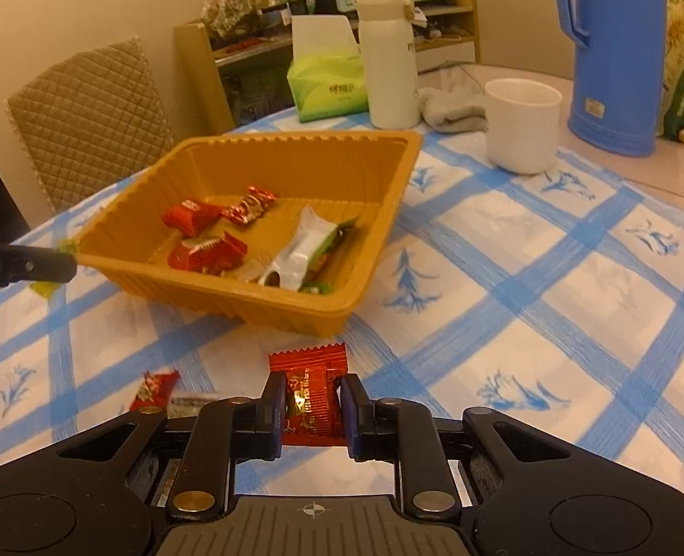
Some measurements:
Seen from the camera, point column 1, row 382 lies at a depth of 28 centimetres.
The direct distance between point column 439, row 273 and point column 312, row 54 works out to 41 centimetres.
From the camera's viewpoint, the farther of point column 438, row 493 and point column 312, row 54 is point column 312, row 54.
In camera coordinates, point column 216, row 392 has a depth of 26 centimetres.
